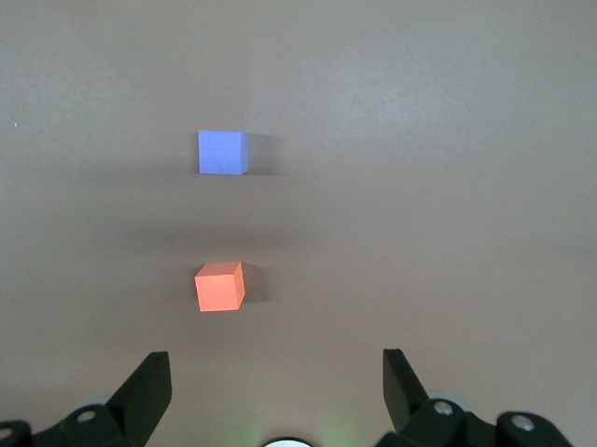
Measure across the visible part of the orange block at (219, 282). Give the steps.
Physical size: about 8.1 cm
Edge pixels: (218, 262), (221, 311)
Apparent size = sqrt((221 - 218)^2 + (311 - 262)^2) = 49 px
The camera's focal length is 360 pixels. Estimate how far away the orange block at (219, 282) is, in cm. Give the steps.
Depth = focal length * physical size / apparent size = 360 * 8.1 / 49 = 59.5 cm
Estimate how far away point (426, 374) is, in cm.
65.6
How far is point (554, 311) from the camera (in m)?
0.616
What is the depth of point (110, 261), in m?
0.614
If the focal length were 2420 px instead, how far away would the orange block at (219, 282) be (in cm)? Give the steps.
Depth = focal length * physical size / apparent size = 2420 * 8.1 / 49 = 400.0 cm
